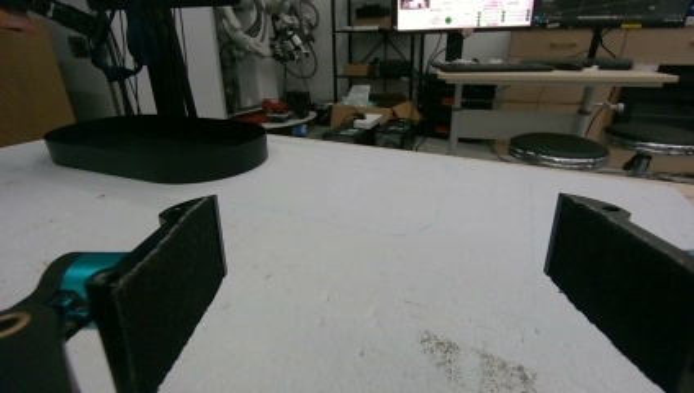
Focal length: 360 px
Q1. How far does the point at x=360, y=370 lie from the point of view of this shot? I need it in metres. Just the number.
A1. 0.16

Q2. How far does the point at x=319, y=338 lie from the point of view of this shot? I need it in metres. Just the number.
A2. 0.17

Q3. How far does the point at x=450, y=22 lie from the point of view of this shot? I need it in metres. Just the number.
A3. 1.56

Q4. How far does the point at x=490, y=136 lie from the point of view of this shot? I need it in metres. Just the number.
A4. 1.78

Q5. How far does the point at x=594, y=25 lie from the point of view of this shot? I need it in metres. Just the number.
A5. 1.46

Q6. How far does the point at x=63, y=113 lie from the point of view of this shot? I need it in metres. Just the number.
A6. 1.42

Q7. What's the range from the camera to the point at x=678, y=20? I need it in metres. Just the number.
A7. 1.38

